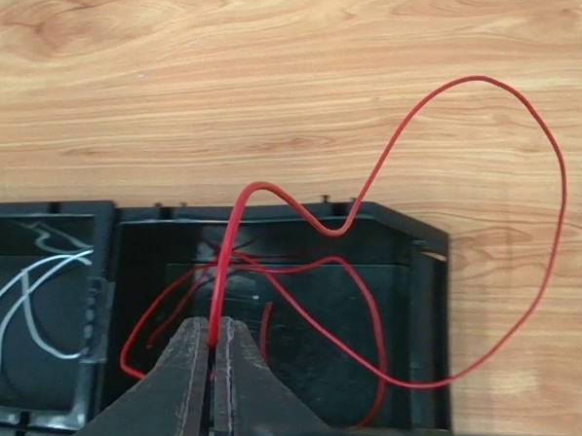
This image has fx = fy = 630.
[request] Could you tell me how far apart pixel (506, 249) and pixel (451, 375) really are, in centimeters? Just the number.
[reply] 7.9
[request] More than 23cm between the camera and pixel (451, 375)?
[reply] Yes
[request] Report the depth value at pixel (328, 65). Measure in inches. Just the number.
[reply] 16.9
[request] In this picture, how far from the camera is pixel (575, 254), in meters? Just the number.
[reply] 0.370
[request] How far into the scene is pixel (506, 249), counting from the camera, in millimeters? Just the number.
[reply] 376
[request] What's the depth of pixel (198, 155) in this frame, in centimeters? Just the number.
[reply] 42.1
